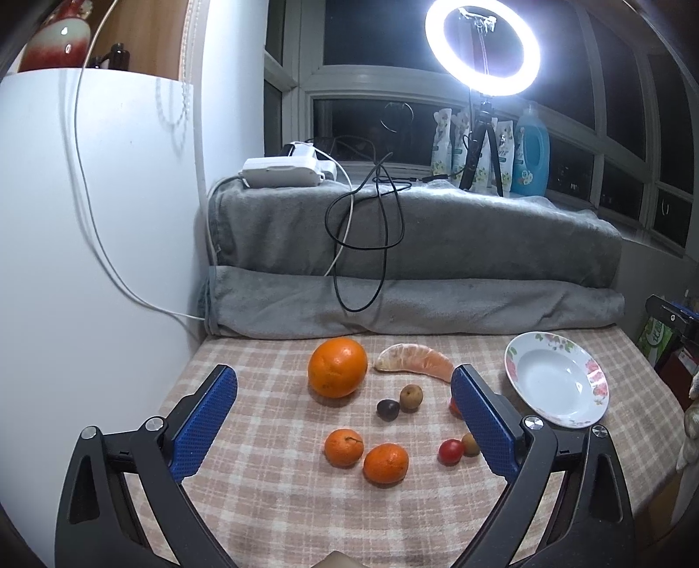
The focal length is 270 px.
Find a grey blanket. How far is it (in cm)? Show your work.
Position in the image: (476, 263)
Edges: (412, 333), (414, 187)
Apparent size = √((414 − 412)² + (333 − 187)²) = 146 px
Actual size ≈ 21.6 cm
Depth = focal length × actual size ÷ apparent size = 270 × 21.6 ÷ 146 = 39.9 cm
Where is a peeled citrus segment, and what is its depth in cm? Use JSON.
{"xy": [411, 358], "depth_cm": 33.1}
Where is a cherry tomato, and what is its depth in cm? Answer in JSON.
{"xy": [450, 452], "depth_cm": 20.8}
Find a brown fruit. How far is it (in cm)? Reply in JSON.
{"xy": [411, 395], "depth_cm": 26.9}
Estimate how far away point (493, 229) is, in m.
0.367
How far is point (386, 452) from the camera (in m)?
0.202
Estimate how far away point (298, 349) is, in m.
0.369
